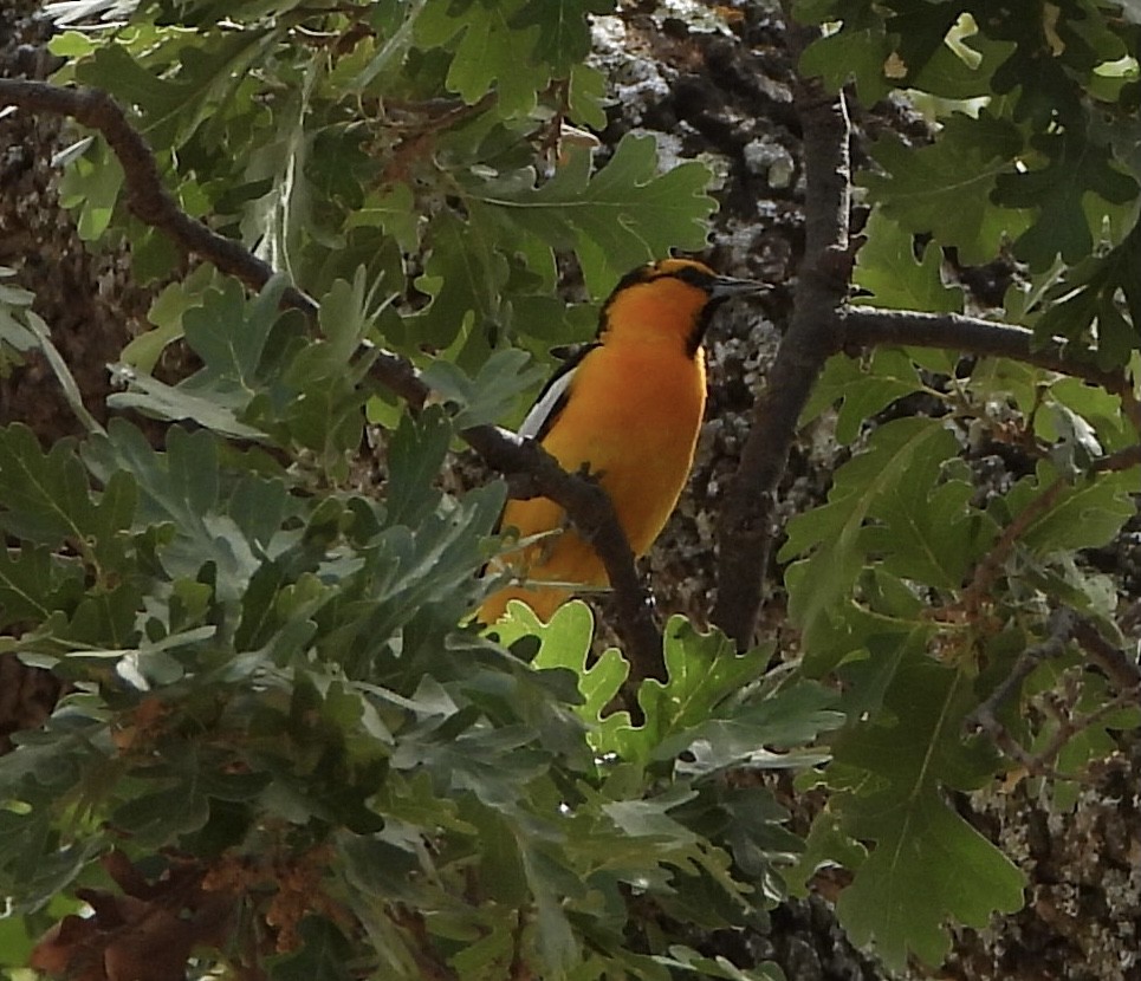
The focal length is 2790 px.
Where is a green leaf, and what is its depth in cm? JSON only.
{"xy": [920, 823], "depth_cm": 68.3}
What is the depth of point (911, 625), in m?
0.689
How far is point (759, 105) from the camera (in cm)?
98.3
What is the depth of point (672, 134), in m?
0.975
